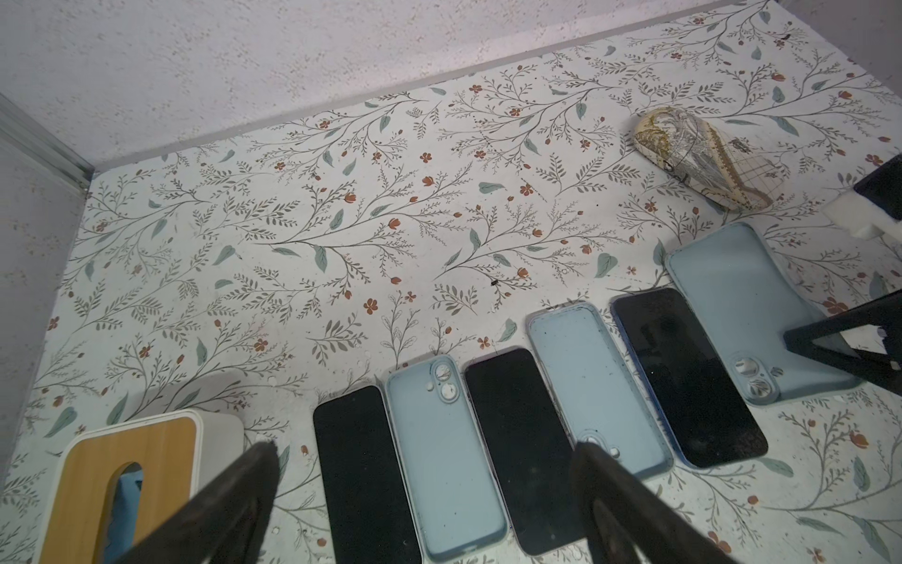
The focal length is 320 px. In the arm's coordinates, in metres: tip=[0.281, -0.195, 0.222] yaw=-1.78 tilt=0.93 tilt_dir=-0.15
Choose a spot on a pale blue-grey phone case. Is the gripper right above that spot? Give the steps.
Pale blue-grey phone case: at (455, 500)
Going straight down, the gripper lands at: (448, 448)
Gap right in the picture ≈ 0.006 m
Gap up in the picture ≈ -0.037 m
Picture right, in the arm's axes = (cos(yaw), sin(yaw)) = (cos(-1.78), sin(-1.78)) = (-0.208, -0.978)
Picture up, in the arm's axes = (-sin(yaw), cos(yaw)) = (0.978, -0.208)
Move = gap right × picture right + gap up × picture up = 0.006 × (-0.208, -0.978) + (-0.037) × (0.978, -0.208) = (-0.037, 0.002) m
Goal = tip + move = (0.281, -0.195) + (-0.037, 0.002) = (0.244, -0.193) m
Length of the move = √((-0.037)² + 0.002²) = 0.037 m
Lined up (within 0.02 m)? 0.037 ≥ 0.02, so no
